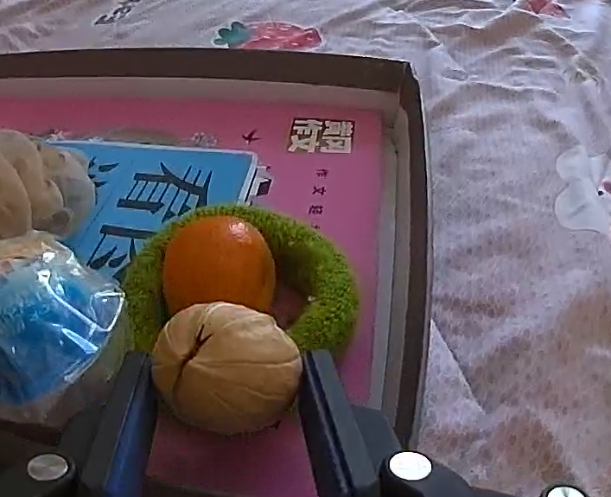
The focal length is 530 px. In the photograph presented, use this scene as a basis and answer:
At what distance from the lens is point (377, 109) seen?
27.1cm

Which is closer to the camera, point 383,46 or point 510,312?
point 510,312

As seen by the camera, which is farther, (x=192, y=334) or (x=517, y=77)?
(x=517, y=77)

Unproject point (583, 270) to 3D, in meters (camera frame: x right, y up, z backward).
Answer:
(0.112, -0.010, -0.191)

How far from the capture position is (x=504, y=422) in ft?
0.494

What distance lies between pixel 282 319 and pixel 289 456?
0.138ft

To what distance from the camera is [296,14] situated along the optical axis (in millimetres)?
396

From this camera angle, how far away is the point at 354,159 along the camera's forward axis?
242 millimetres

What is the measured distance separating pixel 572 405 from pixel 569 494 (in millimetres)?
98

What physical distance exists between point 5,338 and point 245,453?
0.232 ft

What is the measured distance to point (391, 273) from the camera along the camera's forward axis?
0.181 m

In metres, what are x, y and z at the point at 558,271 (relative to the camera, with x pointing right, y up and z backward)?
(0.101, -0.010, -0.194)

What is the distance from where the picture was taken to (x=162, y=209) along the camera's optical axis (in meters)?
0.216

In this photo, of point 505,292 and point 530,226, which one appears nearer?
point 505,292

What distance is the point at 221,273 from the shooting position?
0.485ft

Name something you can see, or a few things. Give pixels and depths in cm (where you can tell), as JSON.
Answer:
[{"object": "tan walnut", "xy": [226, 375], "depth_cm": 10.4}, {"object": "green ring", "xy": [327, 281]}]

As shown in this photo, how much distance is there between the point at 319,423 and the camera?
0.092 metres

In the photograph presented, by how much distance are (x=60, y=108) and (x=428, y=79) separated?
22.9 cm
